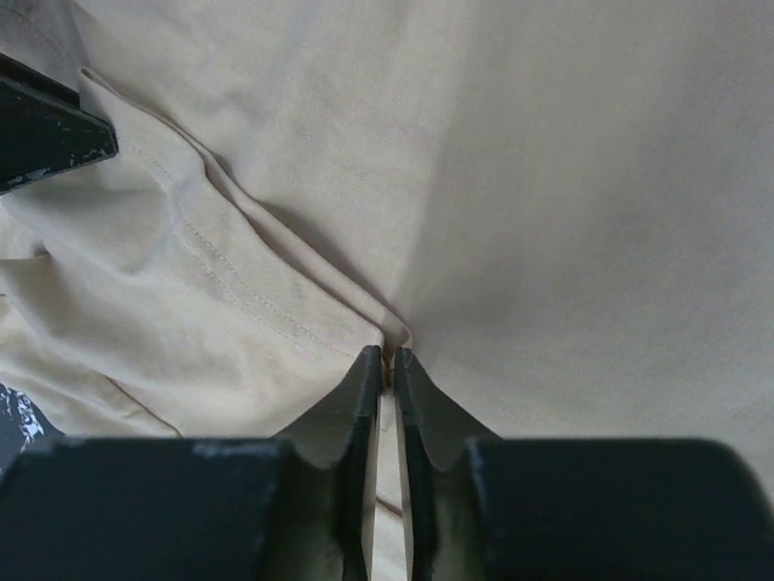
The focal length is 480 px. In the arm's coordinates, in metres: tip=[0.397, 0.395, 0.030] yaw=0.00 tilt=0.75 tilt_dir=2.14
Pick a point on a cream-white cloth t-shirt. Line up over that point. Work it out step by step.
Cream-white cloth t-shirt: pixel (525, 188)
Spot straight below the gripper: (404, 343)
Offset right in the picture ~ 0.038 m
Offset up in the picture ~ 0.052 m
Picture right, in the arm's axes = (cos(yaw), sin(yaw)) = (cos(0.00), sin(0.00)) = (1.000, 0.000)
Picture up, in the arm's axes = (-sin(yaw), cos(yaw)) = (0.000, 1.000)
Move = offset right * picture right + offset up * picture up = 0.038 * (1.000, 0.000) + 0.052 * (0.000, 1.000) = (0.038, 0.052) m
Goal = tip + move = (0.397, 0.395) + (0.038, 0.052) = (0.435, 0.447) m
Distance to move = sqrt(0.038**2 + 0.052**2) = 0.064 m
Lined up already (within 0.02 m)? 0.064 >= 0.02, so no
